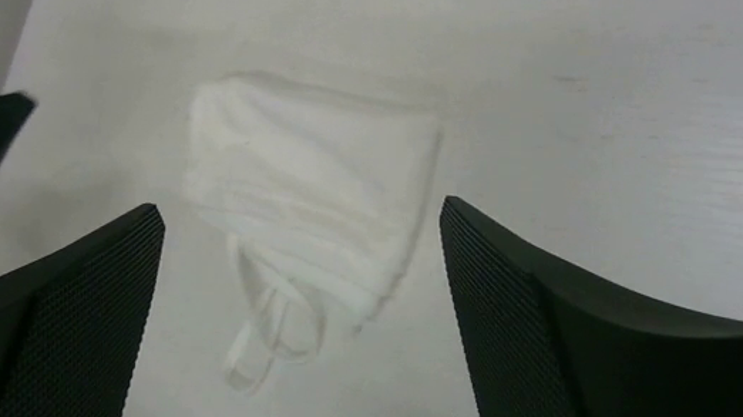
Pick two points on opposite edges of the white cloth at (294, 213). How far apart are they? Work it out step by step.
True size ≈ 18.0 cm
Edges: (255, 387), (323, 90)
Apparent size = √((323 - 255)² + (387 - 90)²) = 305 px
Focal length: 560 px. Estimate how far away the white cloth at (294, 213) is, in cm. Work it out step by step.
Depth = focal length · true size / apparent size = 560 · 18.0 / 305 = 33.0 cm
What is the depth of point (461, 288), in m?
0.132
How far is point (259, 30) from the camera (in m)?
0.397
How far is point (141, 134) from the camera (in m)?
0.455
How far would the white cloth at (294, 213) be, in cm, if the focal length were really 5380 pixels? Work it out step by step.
Depth = focal length · true size / apparent size = 5380 · 18.0 / 305 = 317.5 cm
